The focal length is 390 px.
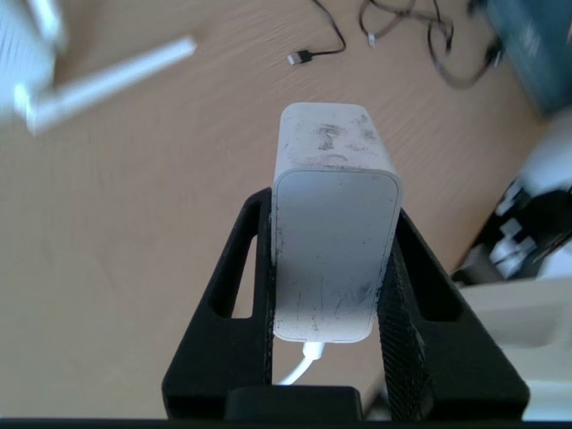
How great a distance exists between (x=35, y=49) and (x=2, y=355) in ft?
0.833

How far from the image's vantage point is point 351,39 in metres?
0.584

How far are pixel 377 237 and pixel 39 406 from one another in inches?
13.04

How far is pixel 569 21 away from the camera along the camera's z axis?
68.0cm

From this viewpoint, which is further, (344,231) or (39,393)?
(39,393)

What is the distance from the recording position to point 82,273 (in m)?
0.337

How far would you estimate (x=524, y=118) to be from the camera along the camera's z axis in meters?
0.765

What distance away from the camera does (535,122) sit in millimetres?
783

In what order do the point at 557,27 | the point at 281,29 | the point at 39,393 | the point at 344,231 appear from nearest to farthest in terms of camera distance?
the point at 344,231
the point at 39,393
the point at 281,29
the point at 557,27

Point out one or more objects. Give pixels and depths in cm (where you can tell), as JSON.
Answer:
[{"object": "thin white cord", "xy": [301, 366]}, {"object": "adapter", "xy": [335, 238], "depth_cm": 9.6}]

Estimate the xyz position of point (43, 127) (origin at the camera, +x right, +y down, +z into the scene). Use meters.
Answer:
(-0.219, -0.079, 0.350)

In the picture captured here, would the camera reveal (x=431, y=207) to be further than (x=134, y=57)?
Yes

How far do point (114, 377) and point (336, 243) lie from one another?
31.1 cm

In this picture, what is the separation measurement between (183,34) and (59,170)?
0.213 m

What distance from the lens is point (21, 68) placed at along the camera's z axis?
1.091 feet

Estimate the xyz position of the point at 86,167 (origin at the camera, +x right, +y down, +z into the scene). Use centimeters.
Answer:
(-18.6, -4.3, 36.0)

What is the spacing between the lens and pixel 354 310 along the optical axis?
4.24 inches

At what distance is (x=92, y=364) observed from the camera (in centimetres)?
32.3
